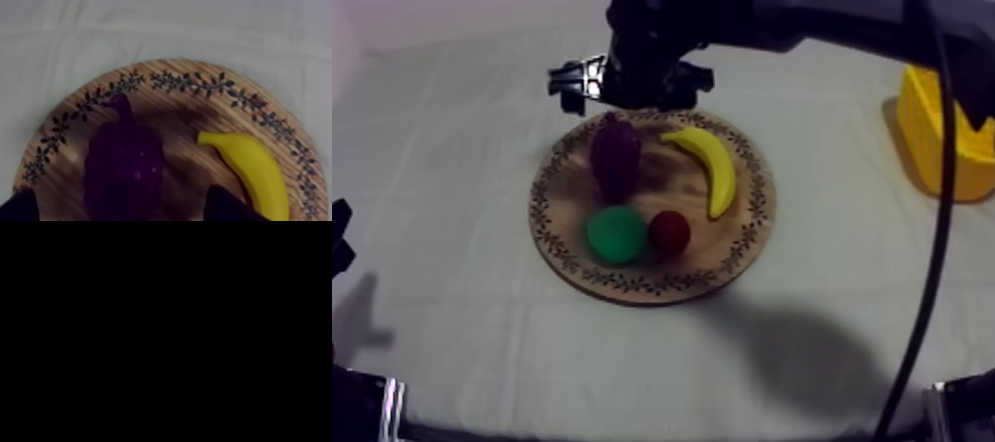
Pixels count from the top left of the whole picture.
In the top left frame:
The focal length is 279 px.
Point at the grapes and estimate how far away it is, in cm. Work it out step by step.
Position in the image: (124, 175)
Opposite edges: (84, 169), (162, 177)
Span in pixels = √((162 − 84)² + (177 − 169)²) = 78 px
Physical span ≈ 6.2 cm
Depth = focal length × physical span / span in pixels = 279 × 6.2 / 78 = 22.2 cm
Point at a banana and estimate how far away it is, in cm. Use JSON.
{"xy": [257, 175], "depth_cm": 21.2}
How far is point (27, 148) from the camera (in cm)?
26.6
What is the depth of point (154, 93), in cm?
26.1
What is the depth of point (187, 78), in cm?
25.8
